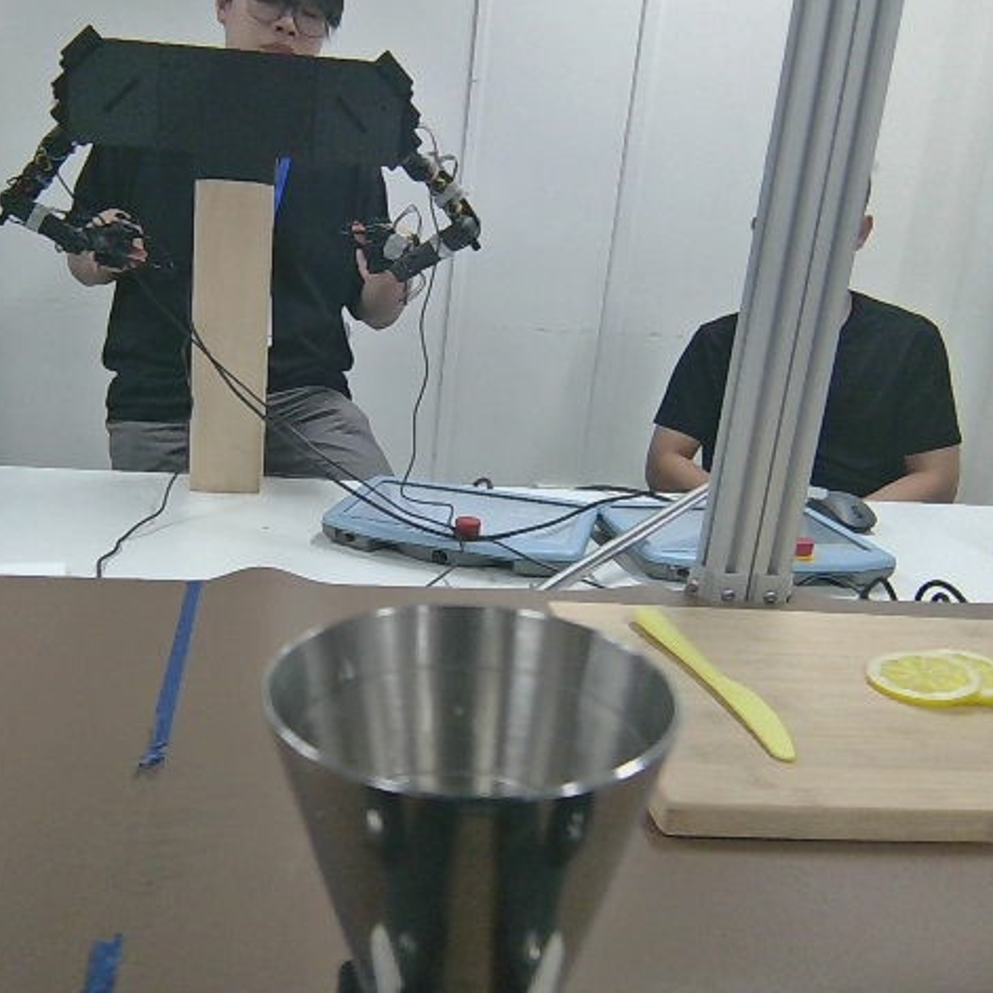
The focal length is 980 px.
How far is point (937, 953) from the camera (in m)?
0.372
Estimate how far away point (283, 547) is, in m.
1.104
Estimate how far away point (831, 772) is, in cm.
46.3
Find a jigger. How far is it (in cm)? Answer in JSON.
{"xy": [471, 749], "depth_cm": 14.0}
